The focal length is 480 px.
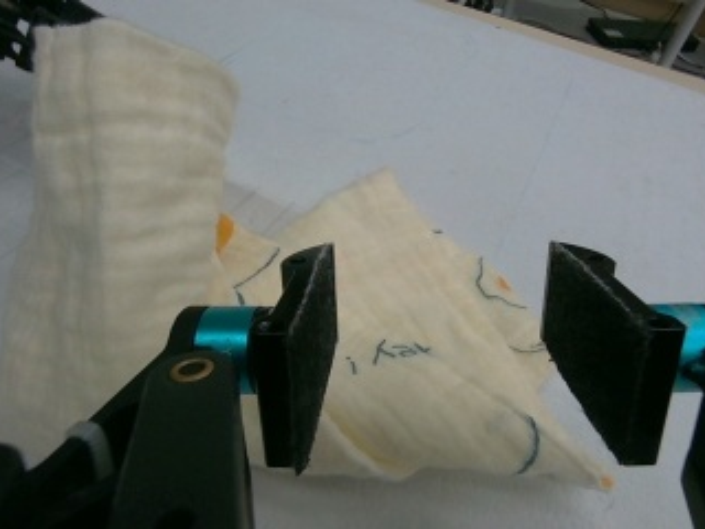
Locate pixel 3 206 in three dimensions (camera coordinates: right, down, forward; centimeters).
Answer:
(-14.9, -2.5, 21.6)

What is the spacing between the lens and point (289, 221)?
0.220 m

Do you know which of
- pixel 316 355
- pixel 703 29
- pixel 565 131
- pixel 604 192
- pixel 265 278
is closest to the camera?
pixel 316 355

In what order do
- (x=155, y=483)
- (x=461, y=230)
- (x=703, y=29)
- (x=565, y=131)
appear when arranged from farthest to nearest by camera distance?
(x=703, y=29) > (x=565, y=131) > (x=461, y=230) > (x=155, y=483)

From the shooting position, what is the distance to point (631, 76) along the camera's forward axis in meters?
0.333

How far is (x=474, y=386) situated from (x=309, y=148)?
0.154 m

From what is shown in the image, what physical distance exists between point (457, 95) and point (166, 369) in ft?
0.909

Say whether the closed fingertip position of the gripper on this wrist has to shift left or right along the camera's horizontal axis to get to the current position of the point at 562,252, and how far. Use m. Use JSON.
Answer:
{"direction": "right", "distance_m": 0.024}

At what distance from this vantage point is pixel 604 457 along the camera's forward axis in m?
0.154

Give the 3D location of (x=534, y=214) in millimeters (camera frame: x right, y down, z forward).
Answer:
(91, -25, 231)

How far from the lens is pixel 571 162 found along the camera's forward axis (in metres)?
0.261

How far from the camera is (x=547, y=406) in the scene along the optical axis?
0.163 metres

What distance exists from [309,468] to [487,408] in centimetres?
5.9

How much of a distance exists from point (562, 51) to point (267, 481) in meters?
0.359

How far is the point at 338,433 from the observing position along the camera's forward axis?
0.147 metres

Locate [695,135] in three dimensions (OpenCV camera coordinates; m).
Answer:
(0.218, -0.082, 0.286)

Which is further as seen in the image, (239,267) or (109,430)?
(239,267)

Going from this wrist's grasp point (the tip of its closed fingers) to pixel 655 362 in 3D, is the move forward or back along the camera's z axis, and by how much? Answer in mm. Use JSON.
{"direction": "back", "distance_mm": 46}

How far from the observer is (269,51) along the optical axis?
1.044ft

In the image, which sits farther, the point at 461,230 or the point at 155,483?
the point at 461,230

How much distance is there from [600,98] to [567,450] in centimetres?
25.7

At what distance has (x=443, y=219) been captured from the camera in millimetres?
226

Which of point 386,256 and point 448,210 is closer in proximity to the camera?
point 386,256

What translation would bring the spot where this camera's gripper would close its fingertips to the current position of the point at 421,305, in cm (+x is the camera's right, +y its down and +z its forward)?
(0.9, 0.9, 7.4)

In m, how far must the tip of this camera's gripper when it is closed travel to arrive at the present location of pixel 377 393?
0.060

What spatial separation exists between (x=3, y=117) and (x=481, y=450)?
0.277 metres

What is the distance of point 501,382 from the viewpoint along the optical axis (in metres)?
0.163
